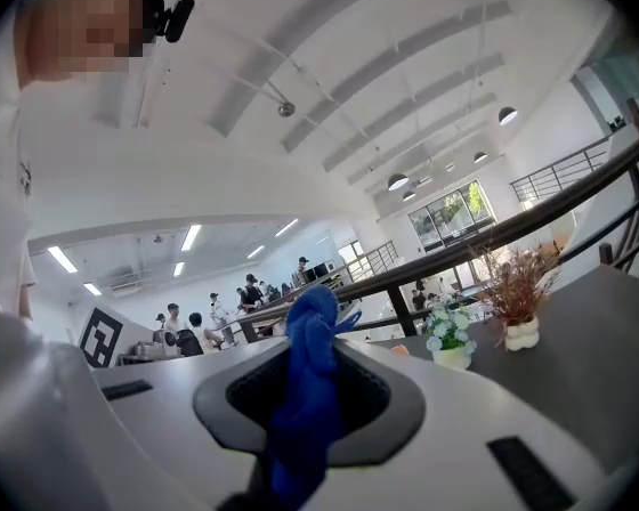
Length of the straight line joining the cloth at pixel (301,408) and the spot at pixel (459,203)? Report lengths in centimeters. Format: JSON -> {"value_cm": 715.3}
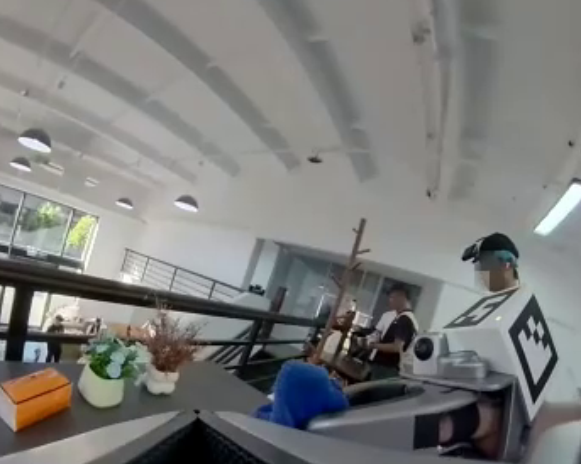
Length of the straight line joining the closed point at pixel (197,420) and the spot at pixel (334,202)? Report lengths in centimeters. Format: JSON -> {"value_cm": 517.2}
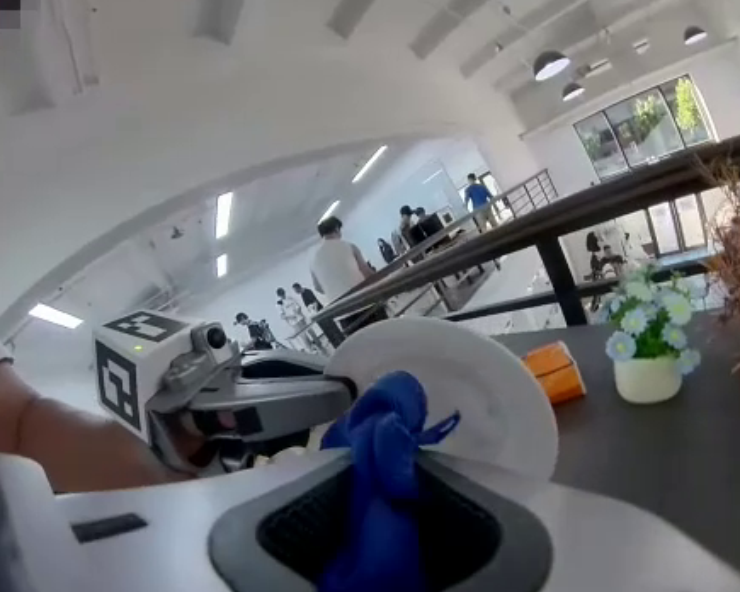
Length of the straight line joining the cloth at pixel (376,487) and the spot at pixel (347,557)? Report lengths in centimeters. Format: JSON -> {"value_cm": 3.2}
